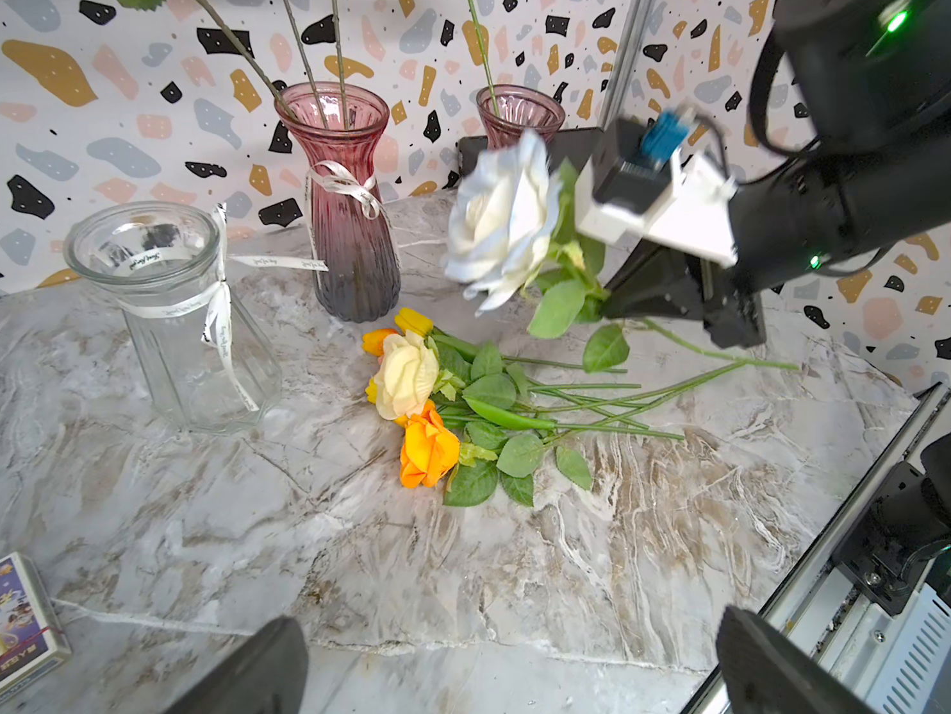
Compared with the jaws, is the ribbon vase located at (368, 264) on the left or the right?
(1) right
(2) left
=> 2
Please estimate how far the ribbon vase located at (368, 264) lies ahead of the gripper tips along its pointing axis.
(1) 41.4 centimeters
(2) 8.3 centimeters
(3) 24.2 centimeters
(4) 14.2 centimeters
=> 1
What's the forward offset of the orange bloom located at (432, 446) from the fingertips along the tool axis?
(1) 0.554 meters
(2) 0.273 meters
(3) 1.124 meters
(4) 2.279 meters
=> 2
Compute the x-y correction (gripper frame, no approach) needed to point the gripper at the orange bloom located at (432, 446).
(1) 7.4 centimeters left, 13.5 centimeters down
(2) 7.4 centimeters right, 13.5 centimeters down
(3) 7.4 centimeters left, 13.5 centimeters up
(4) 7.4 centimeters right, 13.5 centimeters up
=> 1
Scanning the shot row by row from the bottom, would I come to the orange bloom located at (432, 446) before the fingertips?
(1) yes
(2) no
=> 2
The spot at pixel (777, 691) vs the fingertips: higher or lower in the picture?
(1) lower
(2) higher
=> 1
